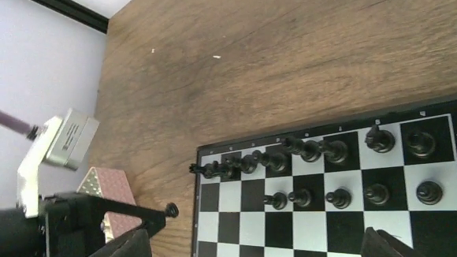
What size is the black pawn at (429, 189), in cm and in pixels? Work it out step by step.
Physical span ~ 1.5 cm
Opposite edges: (429, 181), (429, 204)
Apparent span = 204 - 181 = 23 px
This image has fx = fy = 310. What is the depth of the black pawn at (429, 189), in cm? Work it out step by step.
Distance from the camera = focal length * physical span / apparent span = 310 * 1.5 / 23 = 20.2 cm
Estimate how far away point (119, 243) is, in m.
0.082
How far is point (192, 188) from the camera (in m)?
0.393
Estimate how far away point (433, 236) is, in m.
0.198
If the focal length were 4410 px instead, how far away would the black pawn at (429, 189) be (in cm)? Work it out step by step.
Distance from the camera = focal length * physical span / apparent span = 4410 * 1.5 / 23 = 287.6 cm
